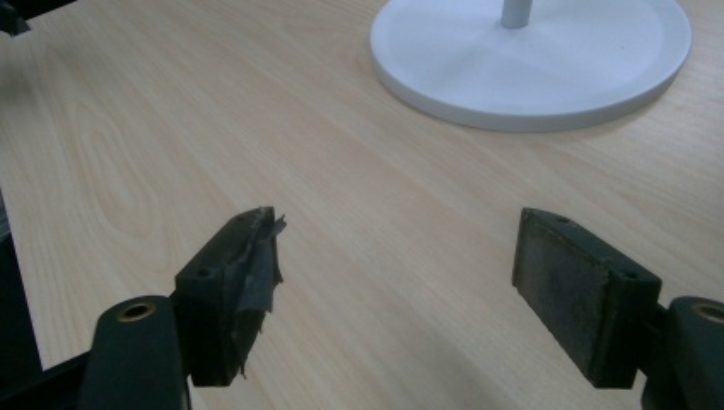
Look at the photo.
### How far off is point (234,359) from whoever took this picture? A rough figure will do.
0.07 m.

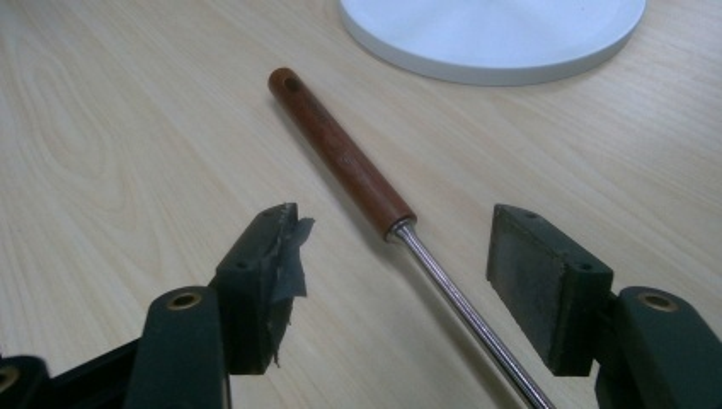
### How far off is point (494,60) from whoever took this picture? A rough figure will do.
0.21 m.

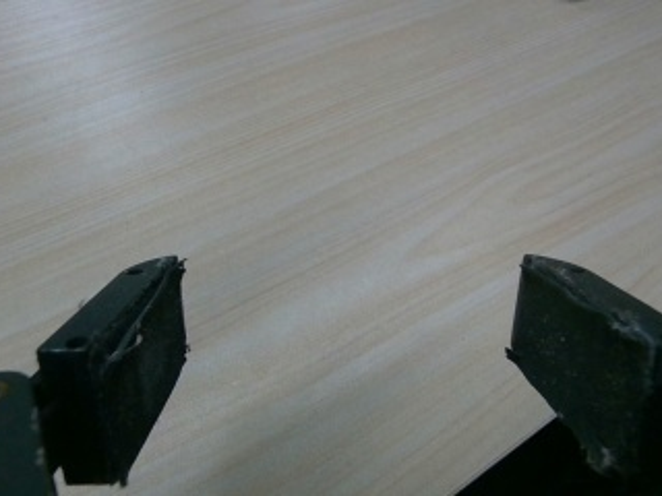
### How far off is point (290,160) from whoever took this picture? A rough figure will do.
0.19 m.

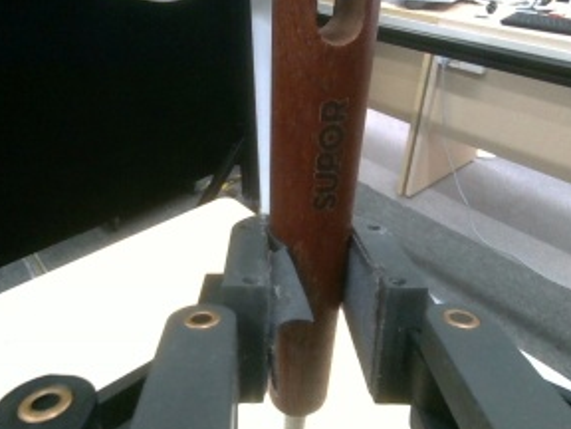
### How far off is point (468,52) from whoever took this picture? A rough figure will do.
1.08 m.

